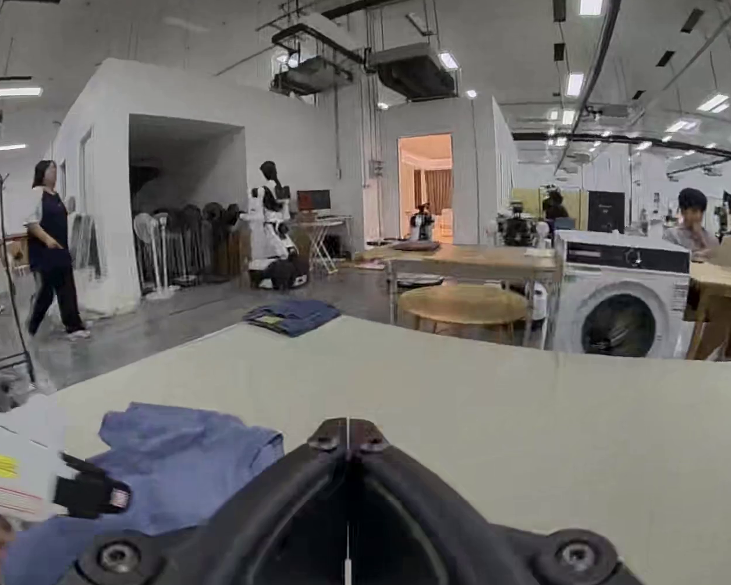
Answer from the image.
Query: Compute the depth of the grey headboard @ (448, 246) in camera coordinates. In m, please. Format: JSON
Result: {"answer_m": null}
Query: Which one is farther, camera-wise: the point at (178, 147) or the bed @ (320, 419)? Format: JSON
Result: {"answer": null}
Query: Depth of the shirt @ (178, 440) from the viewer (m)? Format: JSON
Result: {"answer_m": 0.47}
